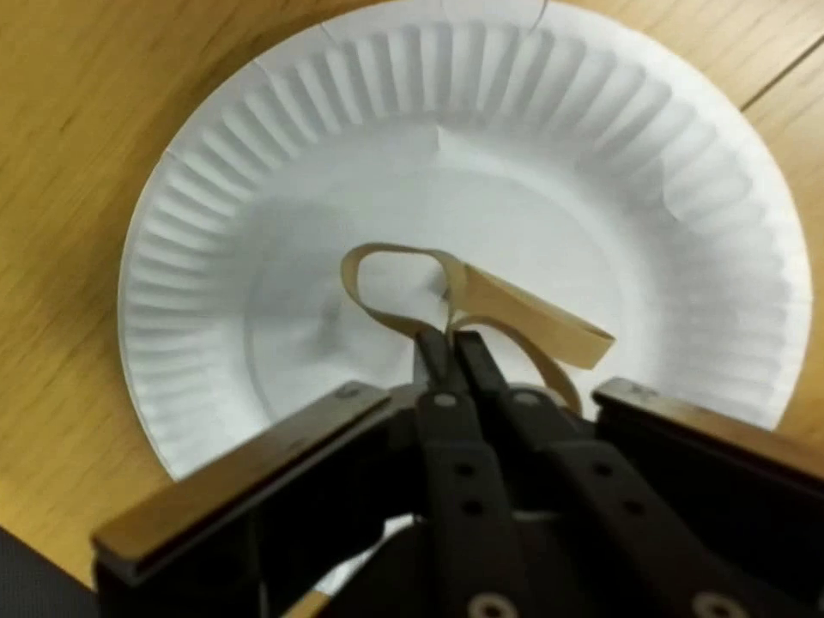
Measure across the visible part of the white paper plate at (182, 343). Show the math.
Physical size ≈ 20.7 cm
Edge pixels: (122, 254), (789, 195)
Apparent size = √((789 − 122)² + (254 − 195)²) = 670 px
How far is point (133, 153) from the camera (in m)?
0.215
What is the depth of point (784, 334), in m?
0.196
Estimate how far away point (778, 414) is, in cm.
20.4
